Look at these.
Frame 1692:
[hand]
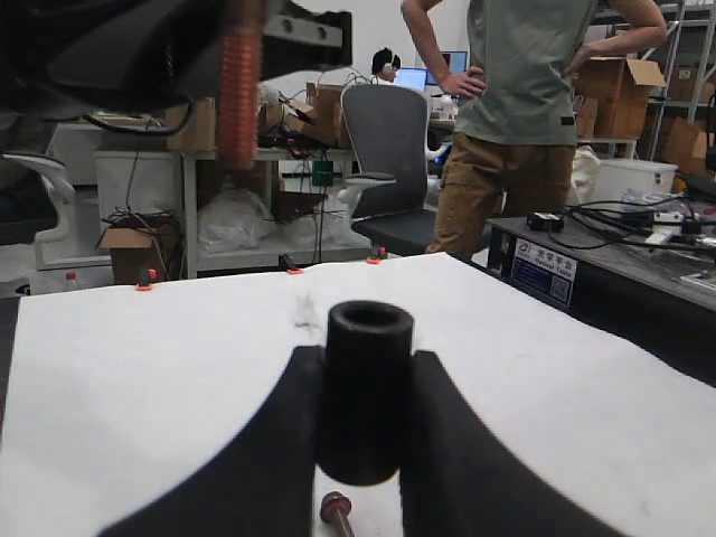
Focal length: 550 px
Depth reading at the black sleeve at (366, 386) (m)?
About 0.11 m

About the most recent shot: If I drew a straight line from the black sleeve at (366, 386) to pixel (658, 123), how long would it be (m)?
About 4.33 m

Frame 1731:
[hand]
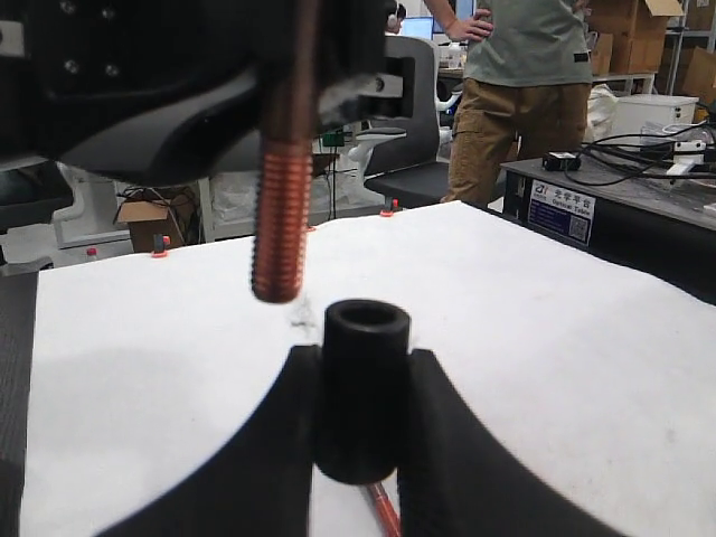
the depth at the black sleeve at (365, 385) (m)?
About 0.11 m

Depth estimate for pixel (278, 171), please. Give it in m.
About 0.12 m

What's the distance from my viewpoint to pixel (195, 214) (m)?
About 2.70 m

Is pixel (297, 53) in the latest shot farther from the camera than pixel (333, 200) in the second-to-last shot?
No

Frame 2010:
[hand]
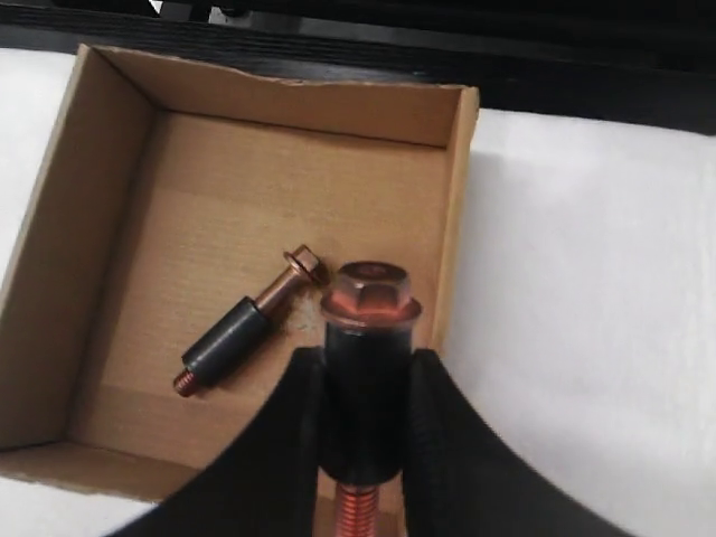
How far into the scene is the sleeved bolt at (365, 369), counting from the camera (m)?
About 0.11 m

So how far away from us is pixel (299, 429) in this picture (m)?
About 0.09 m

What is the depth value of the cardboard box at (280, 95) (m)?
About 0.22 m

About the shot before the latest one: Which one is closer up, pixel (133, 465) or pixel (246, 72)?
Pixel (246, 72)

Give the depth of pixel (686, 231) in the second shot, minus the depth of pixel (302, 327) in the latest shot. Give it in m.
0.44 m

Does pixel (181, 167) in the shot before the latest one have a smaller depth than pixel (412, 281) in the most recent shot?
Yes

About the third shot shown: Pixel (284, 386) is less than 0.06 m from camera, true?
No

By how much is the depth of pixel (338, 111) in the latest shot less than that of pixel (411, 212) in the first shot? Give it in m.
2.69 m

